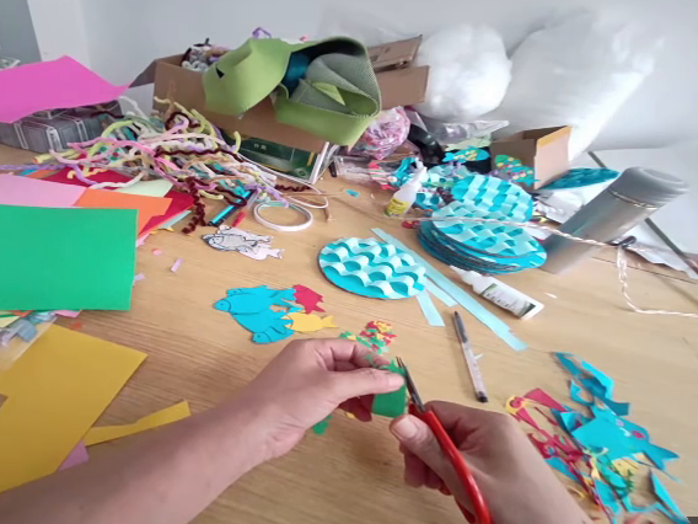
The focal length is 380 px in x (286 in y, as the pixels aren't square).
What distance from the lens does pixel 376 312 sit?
46.0 centimetres

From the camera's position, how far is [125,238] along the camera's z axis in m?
0.405

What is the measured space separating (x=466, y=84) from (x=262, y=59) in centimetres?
55.9

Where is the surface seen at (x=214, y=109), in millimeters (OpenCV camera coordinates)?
(-168, -255, 450)

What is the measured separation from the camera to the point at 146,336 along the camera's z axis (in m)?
0.337

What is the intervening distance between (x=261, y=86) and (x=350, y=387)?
0.427 m

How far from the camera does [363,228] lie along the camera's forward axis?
606 mm

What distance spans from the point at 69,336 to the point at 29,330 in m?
0.036

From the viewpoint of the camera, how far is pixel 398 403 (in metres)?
0.272

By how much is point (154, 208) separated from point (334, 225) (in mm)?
263

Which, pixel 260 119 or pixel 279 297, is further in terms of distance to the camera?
pixel 260 119

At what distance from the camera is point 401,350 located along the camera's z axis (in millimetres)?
422

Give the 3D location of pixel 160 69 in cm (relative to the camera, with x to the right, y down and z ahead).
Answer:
(-29.2, -40.0, 53.5)

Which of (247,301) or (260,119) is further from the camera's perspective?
(260,119)

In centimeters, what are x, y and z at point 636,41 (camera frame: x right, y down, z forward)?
(53.0, -55.5, 83.1)

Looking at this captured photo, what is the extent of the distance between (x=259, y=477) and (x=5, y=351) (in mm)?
244

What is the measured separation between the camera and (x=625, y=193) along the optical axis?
0.554 meters

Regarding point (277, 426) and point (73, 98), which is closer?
point (277, 426)

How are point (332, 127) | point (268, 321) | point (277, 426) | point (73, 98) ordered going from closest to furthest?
point (277, 426) < point (268, 321) < point (332, 127) < point (73, 98)

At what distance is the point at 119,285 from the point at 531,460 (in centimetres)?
36.7

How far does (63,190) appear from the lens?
450 millimetres

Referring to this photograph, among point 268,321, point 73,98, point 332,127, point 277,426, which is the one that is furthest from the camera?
point 73,98

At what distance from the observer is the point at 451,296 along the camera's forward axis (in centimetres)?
52.2
